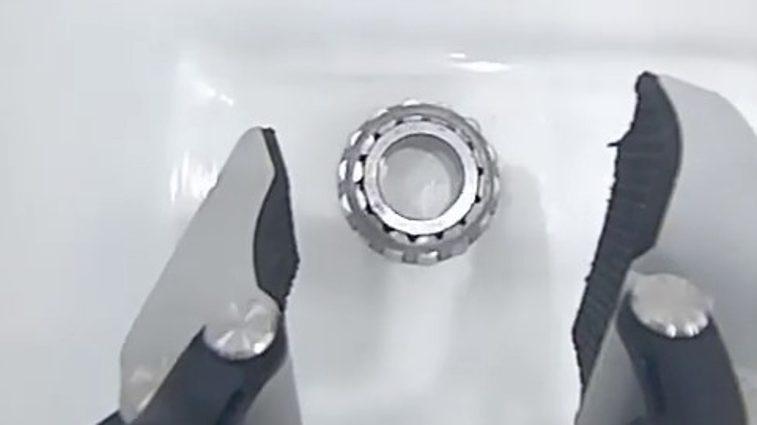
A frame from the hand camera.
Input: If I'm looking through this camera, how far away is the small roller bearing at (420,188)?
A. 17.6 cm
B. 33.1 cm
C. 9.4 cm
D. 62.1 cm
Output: A. 17.6 cm
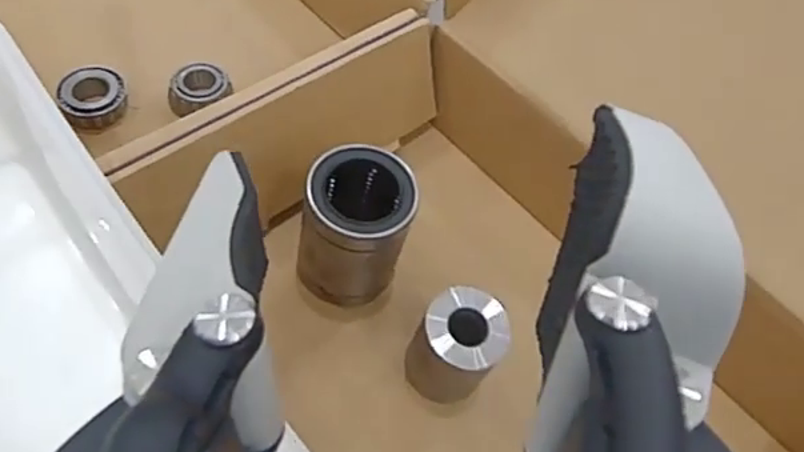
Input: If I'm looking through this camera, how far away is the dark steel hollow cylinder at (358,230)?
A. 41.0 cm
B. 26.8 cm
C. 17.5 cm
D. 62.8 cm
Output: B. 26.8 cm
